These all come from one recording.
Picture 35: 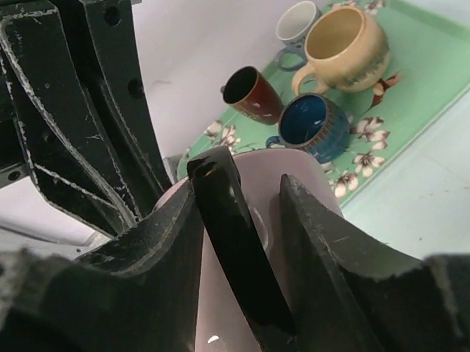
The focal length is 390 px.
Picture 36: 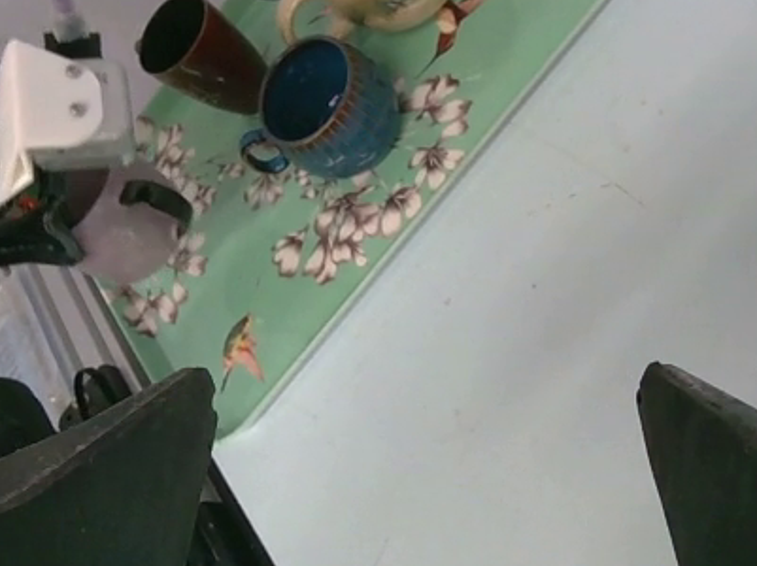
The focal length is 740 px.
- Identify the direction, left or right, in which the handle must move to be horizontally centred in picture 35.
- left
